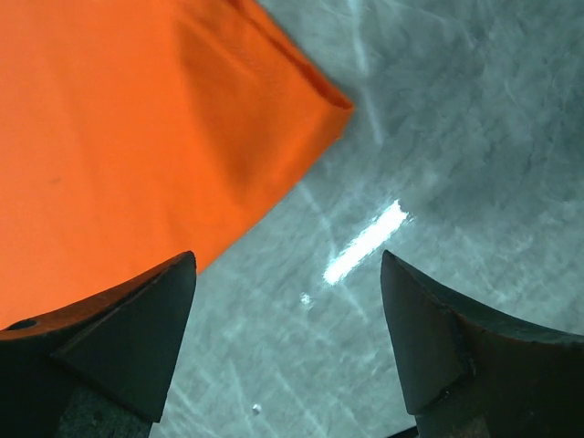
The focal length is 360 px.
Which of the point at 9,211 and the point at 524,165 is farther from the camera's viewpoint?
the point at 9,211

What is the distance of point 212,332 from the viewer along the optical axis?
264mm

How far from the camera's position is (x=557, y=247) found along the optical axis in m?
0.148

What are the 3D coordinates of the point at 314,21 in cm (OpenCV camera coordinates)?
(0.6, -7.7, 14.1)

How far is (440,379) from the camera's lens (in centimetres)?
8.5

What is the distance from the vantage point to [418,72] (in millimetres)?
137

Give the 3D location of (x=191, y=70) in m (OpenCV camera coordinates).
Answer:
(-0.049, -0.067, 0.162)

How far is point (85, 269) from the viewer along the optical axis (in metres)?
0.282

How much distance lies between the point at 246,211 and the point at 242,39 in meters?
0.084

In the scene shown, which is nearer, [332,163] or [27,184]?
[332,163]

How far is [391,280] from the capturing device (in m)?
0.130

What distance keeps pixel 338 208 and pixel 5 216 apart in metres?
0.281

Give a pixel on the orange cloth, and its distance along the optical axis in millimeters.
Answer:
(138,128), 196 millimeters

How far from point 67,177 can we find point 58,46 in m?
0.085

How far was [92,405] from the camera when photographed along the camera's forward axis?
77 mm

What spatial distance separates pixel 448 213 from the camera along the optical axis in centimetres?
15.8

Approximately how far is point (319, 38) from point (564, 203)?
0.382 feet

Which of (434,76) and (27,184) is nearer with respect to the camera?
(434,76)
